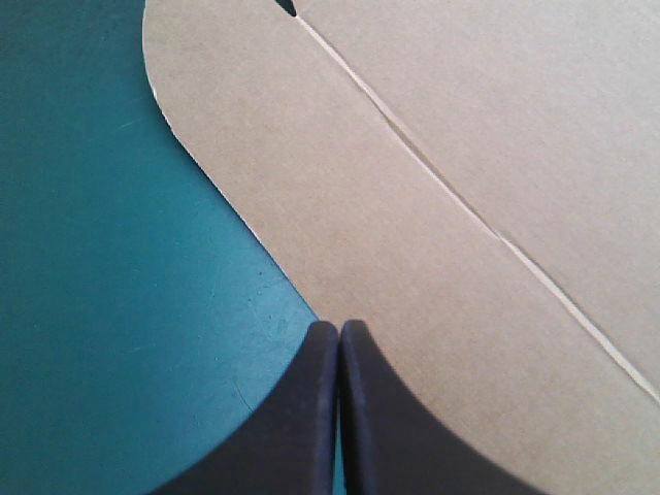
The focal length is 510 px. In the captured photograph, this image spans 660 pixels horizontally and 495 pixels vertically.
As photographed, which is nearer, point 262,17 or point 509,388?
point 509,388

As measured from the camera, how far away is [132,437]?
10.13 inches

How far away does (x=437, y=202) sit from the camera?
0.294 m

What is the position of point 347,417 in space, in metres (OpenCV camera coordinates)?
(0.003, 0.036, 0.094)

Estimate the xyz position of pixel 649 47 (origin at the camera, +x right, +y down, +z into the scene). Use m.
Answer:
(0.196, -0.108, 0.315)

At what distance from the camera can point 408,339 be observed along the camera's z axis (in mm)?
269

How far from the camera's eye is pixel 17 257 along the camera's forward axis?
288mm

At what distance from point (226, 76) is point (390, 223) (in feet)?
0.456

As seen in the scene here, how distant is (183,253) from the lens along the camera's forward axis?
0.941 feet

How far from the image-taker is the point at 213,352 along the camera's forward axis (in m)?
0.270

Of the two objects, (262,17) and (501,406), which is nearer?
(501,406)

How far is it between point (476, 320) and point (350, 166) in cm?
11.2

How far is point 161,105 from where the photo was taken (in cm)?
31.6

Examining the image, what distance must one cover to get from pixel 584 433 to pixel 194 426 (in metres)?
0.194

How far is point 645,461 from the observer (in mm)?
249

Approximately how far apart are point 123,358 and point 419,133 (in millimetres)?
208

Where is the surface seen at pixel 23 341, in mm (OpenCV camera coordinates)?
(-163, 63, 274)

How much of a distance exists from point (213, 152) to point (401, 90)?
12.0 centimetres

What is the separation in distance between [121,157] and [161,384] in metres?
0.135

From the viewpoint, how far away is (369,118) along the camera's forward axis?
1.015ft
